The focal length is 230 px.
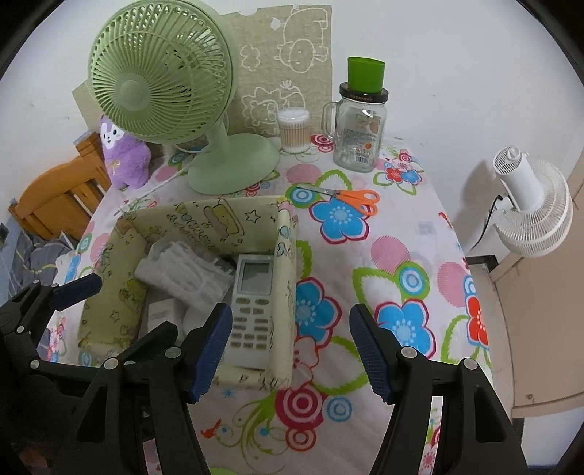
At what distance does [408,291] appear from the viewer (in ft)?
0.769

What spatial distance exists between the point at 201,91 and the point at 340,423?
36.0 cm

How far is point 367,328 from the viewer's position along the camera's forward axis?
94 millimetres

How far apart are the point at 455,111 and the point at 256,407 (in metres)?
0.657

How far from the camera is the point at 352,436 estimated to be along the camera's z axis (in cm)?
15.7

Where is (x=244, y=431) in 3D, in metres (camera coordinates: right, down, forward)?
(-0.047, 0.181, 0.167)

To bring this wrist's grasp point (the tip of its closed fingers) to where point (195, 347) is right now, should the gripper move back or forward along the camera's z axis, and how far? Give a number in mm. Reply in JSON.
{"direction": "back", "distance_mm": 51}

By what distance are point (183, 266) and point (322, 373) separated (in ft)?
0.559

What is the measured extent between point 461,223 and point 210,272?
2.896 ft

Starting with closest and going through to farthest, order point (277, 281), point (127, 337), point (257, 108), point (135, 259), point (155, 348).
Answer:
point (155, 348) → point (277, 281) → point (127, 337) → point (135, 259) → point (257, 108)

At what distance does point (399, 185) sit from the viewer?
329 mm

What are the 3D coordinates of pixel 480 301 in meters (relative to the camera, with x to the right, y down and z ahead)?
(1.031, 0.282, 0.870)

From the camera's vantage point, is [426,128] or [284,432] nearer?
[284,432]

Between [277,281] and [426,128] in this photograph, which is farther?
[426,128]

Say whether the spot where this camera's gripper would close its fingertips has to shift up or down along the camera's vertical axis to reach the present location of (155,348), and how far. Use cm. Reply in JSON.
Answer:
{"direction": "down", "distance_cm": 2.1}

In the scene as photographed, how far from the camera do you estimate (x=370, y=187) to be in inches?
13.01

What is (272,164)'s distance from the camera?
368 mm

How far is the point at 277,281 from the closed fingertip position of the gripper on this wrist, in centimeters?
2.8

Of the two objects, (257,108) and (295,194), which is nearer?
(295,194)

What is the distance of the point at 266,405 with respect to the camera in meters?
0.183

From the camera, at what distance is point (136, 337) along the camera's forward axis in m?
0.208

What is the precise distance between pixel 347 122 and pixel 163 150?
0.429m

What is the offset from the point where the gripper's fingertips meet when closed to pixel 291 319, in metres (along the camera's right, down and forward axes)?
(0.000, 0.011, 0.019)

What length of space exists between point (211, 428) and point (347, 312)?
19.5cm

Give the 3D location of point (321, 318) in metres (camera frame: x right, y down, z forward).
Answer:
(0.033, 0.072, 0.229)

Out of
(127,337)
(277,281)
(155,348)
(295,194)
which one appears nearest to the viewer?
(155,348)

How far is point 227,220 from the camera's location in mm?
211
